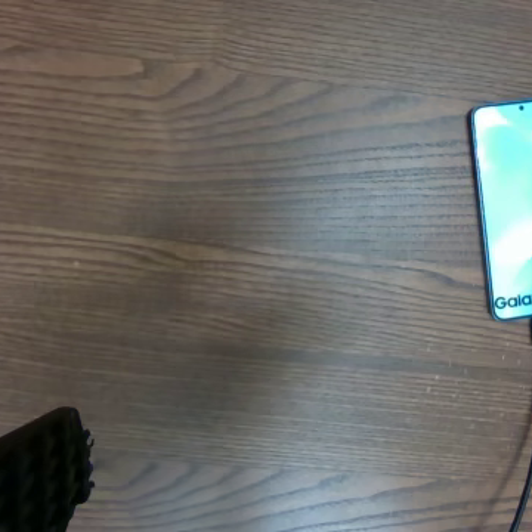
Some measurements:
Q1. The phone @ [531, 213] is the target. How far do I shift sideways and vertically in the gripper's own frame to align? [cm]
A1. You'd move 15.5 centimeters right and 4.6 centimeters down.

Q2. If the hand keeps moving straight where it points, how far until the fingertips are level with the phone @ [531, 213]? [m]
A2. The phone @ [531, 213]: 0.260 meters.

